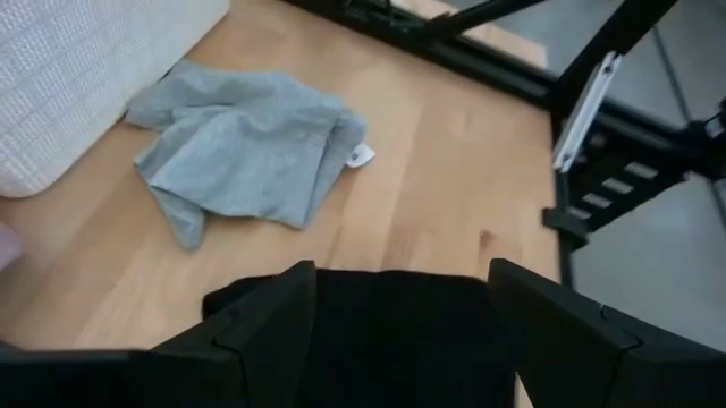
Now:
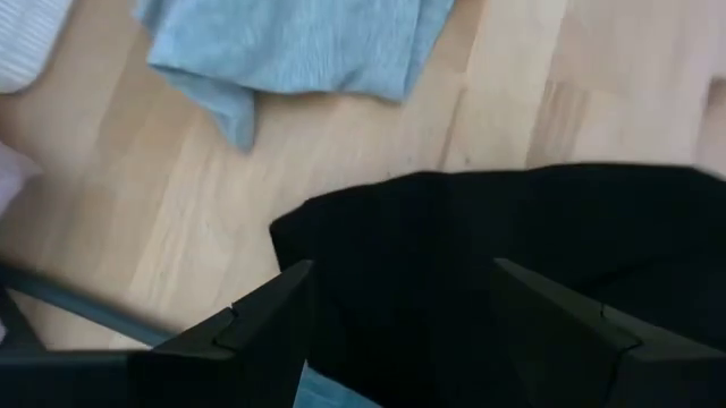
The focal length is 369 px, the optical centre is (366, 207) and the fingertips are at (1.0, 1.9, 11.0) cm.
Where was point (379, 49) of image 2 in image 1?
[290, 196]
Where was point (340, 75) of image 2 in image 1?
[265, 208]
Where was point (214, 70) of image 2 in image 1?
[188, 195]
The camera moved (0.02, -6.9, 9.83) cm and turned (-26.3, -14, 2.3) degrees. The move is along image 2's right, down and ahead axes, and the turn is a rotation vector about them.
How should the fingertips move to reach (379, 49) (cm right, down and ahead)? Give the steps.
Match in image 1: (290, 196)
Lens distortion: small
Without the rotation = (290, 196) rotated by (26.3, 14, -2.3) degrees = (375, 14)
Disparity in y = 14 − 49 = -35 px
Pixels from centre = 14 − 207 = -193 px
Depth = (focal length × move down − pixels from centre × move ahead) ÷ disparity = (369 × (-6.9) − (-193) × 9.83) ÷ (-35) = (-2546.1 − (-1897.19)) ÷ (-35) = -648.91 ÷ (-35) = 18.5 cm
Right of the camera = (x − centre x) × depth ÷ focal length = (379 − 366) × 18.5 ÷ 369 = 0.7 cm
Down from the camera = (y − centre y) × depth ÷ focal length = (49 − 207) × 18.5 ÷ 369 = -7.9 cm
From the fingertips = (right, down, depth) − fingertips = (0.7, -7.9, 18.5) − (1.0, 1.9, 11.0) = (-0.3, -9.8, 7.5) cm
Between the fingers? no
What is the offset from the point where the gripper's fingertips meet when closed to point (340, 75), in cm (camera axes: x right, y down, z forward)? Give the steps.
Match in image 1: (265, 208)
Lens distortion: small
Without the rotation = (265, 208) rotated by (26.3, 14, -2.3) degrees = (350, 31)
Disparity in y = 31 − 75 = -44 px
Pixels from centre = 31 − 207 = -176 px
Depth = (focal length × move down − pixels from centre × move ahead) ÷ disparity = (369 × (-6.9) − (-176) × 9.83) ÷ (-44) = (-2546.1 − (-1730.08)) ÷ (-44) = -816.02 ÷ (-44) = 18.5 cm
Right of the camera = (x − centre x) × depth ÷ focal length = (340 − 366) × 18.5 ÷ 369 = -1.3 cm
Down from the camera = (y − centre y) × depth ÷ focal length = (75 − 207) × 18.5 ÷ 369 = -6.6 cm
From the fingertips = (right, down, depth) − fingertips = (-1.3, -6.6, 18.5) − (1.0, 1.9, 11.0) = (-2.3, -8.5, 7.5) cm
Between the fingers? no
